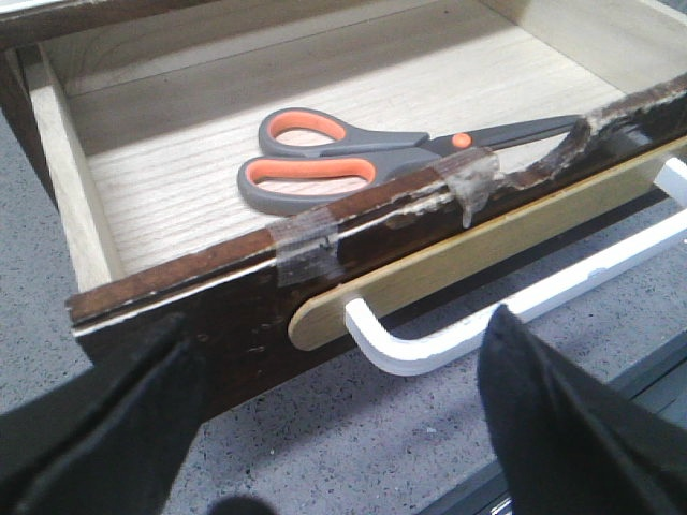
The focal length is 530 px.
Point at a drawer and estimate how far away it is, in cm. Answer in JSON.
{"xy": [148, 106], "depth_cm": 31.9}
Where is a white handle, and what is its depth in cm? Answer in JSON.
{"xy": [399, 356], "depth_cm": 16.5}
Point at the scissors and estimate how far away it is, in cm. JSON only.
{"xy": [376, 156], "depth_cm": 26.8}
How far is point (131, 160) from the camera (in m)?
0.285
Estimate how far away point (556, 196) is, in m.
0.196
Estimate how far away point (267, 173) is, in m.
0.266
